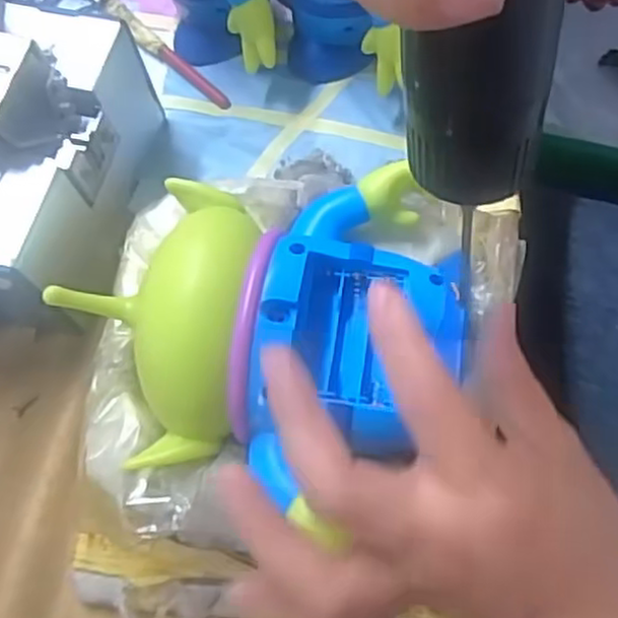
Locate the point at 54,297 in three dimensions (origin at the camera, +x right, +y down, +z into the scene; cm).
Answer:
(-9.0, -0.5, 27.4)

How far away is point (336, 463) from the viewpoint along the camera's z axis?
205 mm

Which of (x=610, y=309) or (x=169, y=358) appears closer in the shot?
(x=169, y=358)

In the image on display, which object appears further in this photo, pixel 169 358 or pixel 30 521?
pixel 30 521

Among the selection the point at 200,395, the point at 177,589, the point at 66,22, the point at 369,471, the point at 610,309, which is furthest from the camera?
the point at 610,309

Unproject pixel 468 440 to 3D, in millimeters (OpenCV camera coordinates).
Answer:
(45, 37, 206)

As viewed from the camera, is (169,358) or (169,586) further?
(169,586)

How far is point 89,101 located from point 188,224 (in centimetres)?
7.6

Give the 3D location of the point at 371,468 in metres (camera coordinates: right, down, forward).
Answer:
(0.018, 0.044, 0.205)

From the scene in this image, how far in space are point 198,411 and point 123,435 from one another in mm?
36

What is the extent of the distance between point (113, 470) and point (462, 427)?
0.457 feet

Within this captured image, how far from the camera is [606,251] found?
449 millimetres

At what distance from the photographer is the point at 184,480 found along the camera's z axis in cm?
27.5

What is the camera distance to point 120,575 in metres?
0.305

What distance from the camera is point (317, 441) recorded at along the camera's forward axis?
20.8cm

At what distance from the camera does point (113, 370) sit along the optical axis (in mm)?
300

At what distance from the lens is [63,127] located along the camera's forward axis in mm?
314

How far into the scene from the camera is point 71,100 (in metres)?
0.314

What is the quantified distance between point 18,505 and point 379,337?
19.6 centimetres

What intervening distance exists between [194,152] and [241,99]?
0.040 meters

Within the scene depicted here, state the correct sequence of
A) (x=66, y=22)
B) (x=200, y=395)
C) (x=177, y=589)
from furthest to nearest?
1. (x=66, y=22)
2. (x=177, y=589)
3. (x=200, y=395)

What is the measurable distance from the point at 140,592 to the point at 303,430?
0.137 m

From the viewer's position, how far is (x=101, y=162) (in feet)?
1.095
